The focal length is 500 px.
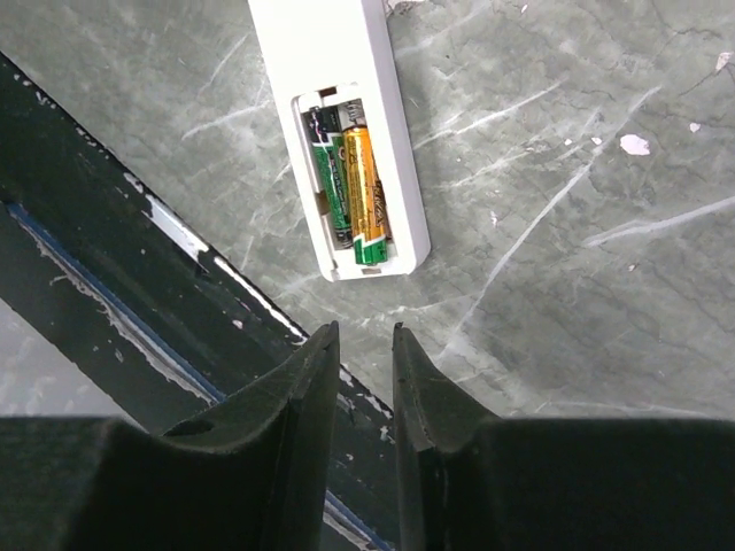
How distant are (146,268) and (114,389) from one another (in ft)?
0.255

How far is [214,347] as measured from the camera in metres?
0.231

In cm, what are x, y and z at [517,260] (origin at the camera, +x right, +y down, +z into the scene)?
(5.1, -0.5, 16.7)

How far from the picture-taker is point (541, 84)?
145mm

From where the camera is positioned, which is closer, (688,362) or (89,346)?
(688,362)

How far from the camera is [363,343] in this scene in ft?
0.663

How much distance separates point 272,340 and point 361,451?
63 millimetres

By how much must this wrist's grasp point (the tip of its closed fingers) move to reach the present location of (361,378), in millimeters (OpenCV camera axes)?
(-2, 25, 59)

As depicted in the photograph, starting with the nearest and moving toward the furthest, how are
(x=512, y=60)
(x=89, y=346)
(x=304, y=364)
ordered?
(x=304, y=364), (x=512, y=60), (x=89, y=346)

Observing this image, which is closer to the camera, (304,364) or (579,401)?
(304,364)

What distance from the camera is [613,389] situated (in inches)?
6.72

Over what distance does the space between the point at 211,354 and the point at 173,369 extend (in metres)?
0.023

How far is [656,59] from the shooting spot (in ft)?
0.435

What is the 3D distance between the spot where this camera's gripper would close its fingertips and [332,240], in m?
0.037

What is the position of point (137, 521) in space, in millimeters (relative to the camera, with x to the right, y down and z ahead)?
(-17, 19, 38)

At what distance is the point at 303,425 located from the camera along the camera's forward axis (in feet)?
0.290

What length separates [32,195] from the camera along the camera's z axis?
23.8 centimetres

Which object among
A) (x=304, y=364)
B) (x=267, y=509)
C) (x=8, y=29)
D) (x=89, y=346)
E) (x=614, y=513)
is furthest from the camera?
(x=89, y=346)

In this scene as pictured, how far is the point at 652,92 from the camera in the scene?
13.6 cm

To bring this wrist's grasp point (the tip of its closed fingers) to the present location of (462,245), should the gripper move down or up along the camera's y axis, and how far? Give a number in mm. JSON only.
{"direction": "up", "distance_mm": 28}

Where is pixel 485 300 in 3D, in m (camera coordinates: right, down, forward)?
(0.042, 0.009, 0.176)

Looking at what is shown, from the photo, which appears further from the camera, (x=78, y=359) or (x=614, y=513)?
(x=78, y=359)

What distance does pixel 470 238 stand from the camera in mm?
170

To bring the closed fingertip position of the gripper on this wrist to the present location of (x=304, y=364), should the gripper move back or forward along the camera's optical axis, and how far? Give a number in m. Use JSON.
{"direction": "back", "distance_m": 0.041}

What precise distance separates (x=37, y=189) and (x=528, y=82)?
0.729ft

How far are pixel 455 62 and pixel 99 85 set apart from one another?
0.146m

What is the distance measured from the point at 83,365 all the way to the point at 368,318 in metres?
0.168
